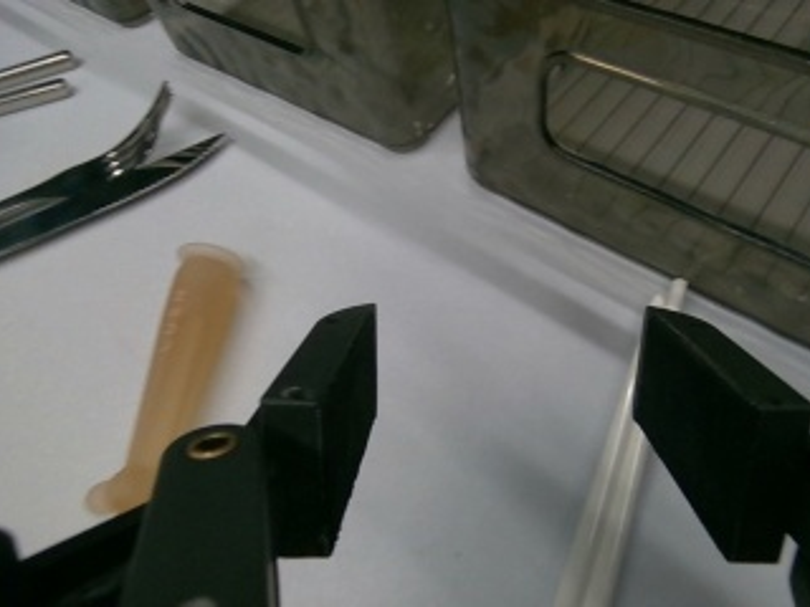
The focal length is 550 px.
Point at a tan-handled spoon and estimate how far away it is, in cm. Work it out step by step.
Position in the image: (175, 367)
Edge pixels: (148, 377), (207, 399)
Size in the image = √((207 − 148)² + (399 − 377)²) = 63 px
True size ≈ 1.7 cm
Distance from the camera = focal length × true size / size in the image = 550 × 1.7 / 63 = 14.8 cm
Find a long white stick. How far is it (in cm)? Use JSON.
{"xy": [613, 504], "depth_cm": 13.1}
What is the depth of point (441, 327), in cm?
16.4
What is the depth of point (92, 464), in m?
0.15
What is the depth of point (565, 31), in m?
0.12
